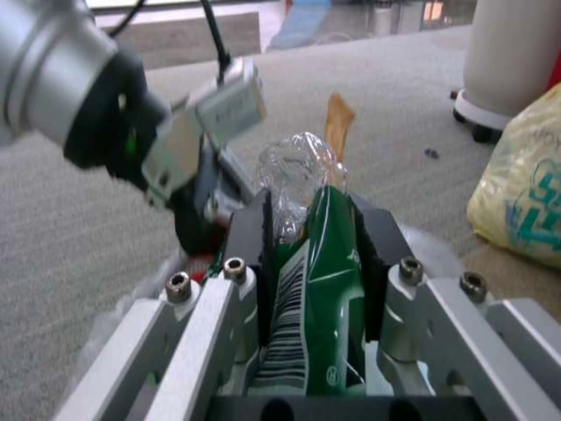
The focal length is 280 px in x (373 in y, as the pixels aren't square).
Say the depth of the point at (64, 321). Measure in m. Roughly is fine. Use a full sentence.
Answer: The point at (64, 321) is at a depth of 0.57 metres.
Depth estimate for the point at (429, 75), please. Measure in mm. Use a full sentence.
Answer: The point at (429, 75) appears at a camera distance of 1863 millimetres.
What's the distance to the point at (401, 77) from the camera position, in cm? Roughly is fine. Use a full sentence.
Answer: The camera sees the point at (401, 77) at a depth of 183 centimetres.
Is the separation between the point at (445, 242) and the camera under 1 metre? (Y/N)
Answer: Y.
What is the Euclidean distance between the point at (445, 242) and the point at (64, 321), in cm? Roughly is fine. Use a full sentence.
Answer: A straight line from the point at (445, 242) to the point at (64, 321) would be 90 centimetres long.
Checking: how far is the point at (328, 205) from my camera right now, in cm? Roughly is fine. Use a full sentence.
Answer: The range from the camera to the point at (328, 205) is 11 centimetres.
